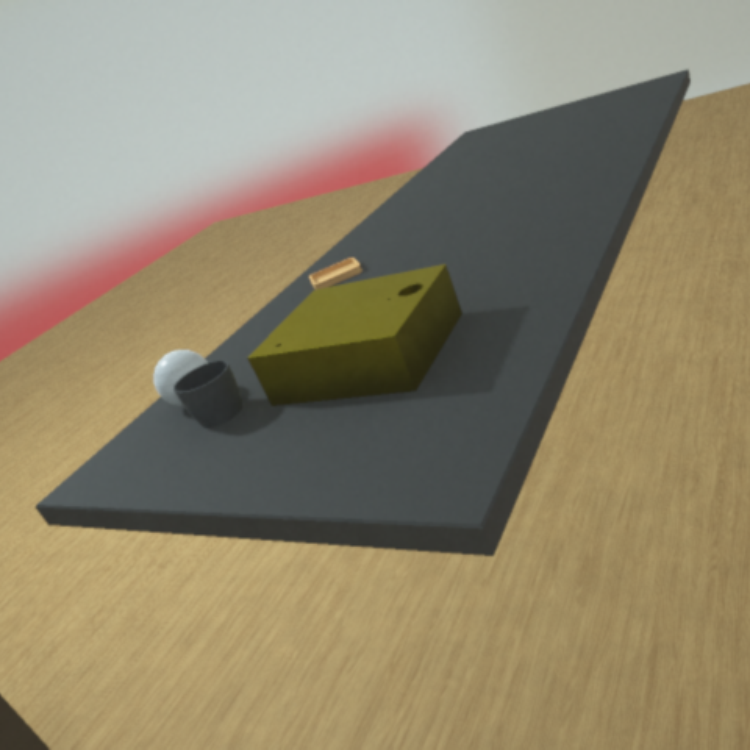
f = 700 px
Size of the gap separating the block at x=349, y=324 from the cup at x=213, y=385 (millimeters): 35
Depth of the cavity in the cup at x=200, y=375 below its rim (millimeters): 49
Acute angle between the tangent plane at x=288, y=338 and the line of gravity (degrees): 90
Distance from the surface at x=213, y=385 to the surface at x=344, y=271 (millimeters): 398
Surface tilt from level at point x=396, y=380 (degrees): 90
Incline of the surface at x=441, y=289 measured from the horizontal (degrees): 90
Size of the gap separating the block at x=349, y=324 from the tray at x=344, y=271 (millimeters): 191
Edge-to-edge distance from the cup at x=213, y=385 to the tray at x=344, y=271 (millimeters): 294
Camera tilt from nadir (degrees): 65
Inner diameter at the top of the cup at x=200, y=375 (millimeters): 61
